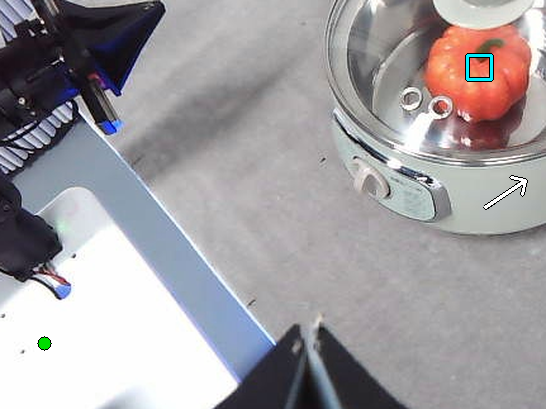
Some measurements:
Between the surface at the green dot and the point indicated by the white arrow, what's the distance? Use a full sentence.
The direct distance between the surface at the green dot and the point indicated by the white arrow works out to 18.2 in.

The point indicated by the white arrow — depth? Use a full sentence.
The depth of the point indicated by the white arrow is 14.9 in.

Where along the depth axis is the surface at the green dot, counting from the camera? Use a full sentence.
The estimated depth of the surface at the green dot from the camera is 22.4 in.

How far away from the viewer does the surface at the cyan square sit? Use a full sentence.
The surface at the cyan square lies at roughly 16.9 in from the camera.

